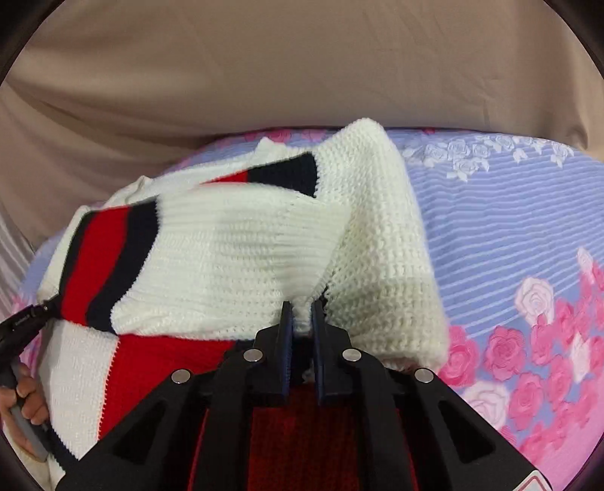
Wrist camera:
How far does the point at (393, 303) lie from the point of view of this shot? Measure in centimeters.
10.3 cm

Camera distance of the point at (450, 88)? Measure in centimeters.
15.6 cm

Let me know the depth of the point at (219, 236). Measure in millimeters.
160 mm

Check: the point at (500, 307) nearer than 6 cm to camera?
no

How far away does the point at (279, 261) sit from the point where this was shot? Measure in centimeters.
14.2 cm

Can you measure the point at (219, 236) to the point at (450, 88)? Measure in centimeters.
25.4 cm

